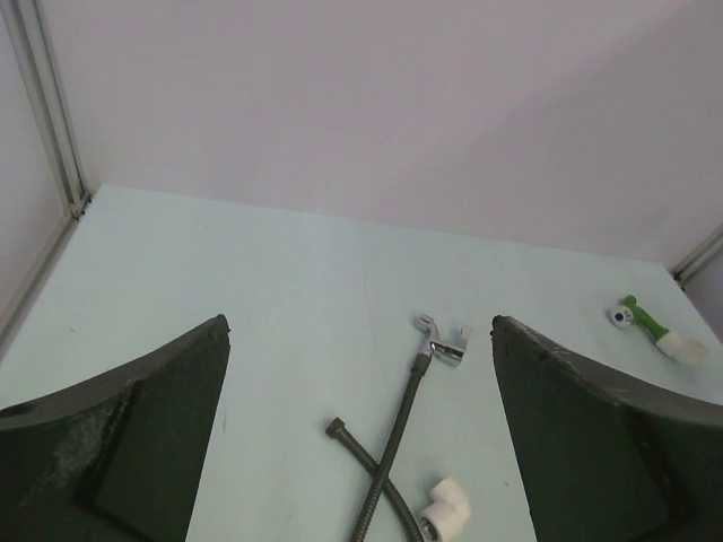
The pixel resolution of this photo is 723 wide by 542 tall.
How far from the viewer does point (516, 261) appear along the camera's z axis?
819 mm

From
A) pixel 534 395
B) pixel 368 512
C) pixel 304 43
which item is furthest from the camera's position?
pixel 304 43

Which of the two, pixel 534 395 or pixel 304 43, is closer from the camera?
pixel 534 395

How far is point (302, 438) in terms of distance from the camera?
50.2 cm

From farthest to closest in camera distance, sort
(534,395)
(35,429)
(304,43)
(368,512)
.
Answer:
(304,43)
(368,512)
(534,395)
(35,429)

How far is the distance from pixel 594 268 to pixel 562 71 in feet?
1.330

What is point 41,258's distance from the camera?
1.996 ft

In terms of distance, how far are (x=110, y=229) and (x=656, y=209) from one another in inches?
37.24

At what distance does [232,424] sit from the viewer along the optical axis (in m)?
0.494

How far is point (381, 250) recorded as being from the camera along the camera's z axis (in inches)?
29.62

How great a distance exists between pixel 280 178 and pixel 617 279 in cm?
66.8

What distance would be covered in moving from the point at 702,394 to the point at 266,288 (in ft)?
2.321

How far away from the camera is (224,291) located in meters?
0.615

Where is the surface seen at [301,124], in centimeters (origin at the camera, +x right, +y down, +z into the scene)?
(-9.5, -22.1, 65.2)

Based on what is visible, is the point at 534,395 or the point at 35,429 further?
the point at 534,395

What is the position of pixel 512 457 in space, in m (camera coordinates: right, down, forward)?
(0.184, 0.229, 0.548)

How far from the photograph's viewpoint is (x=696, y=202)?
82.2cm

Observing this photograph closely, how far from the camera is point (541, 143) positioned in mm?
706

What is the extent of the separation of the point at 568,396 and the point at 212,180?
0.701m

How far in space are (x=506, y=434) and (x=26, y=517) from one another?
0.584 metres

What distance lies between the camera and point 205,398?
0.430 feet

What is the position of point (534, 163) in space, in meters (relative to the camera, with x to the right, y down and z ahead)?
(0.282, -0.185, 0.732)
